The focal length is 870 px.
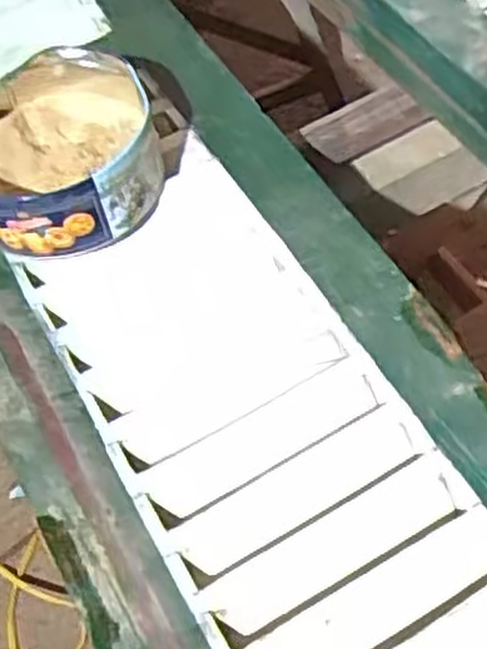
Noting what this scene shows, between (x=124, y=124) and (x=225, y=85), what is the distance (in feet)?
0.285

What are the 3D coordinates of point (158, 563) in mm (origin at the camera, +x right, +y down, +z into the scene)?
(-48, 134, 480)

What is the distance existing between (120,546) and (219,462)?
0.257 ft

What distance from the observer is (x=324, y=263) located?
589mm

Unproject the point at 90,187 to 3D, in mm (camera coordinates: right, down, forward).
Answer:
(-99, -88, 565)

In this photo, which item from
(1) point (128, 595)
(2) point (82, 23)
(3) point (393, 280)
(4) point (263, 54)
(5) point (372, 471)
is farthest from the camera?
(4) point (263, 54)

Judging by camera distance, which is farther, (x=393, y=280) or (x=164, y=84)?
(x=164, y=84)

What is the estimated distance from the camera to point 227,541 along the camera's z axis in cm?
49.4

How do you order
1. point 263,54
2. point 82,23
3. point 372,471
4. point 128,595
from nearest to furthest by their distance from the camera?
1. point 128,595
2. point 372,471
3. point 82,23
4. point 263,54

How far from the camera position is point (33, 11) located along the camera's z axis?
0.742 metres

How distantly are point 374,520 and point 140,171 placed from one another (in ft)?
0.906

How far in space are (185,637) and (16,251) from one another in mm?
289

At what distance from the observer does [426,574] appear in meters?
0.480

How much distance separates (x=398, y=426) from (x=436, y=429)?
22mm

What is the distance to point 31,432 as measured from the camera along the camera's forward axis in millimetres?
529

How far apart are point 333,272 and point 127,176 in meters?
0.152

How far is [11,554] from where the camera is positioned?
119.5 centimetres

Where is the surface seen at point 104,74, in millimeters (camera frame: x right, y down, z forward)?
(-103, -184, 648)

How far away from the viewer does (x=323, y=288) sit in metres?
0.575

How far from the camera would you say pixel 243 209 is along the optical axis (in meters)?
0.611

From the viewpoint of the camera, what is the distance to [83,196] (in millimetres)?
568

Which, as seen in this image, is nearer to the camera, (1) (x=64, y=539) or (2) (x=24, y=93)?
(1) (x=64, y=539)

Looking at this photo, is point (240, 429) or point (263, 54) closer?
point (240, 429)
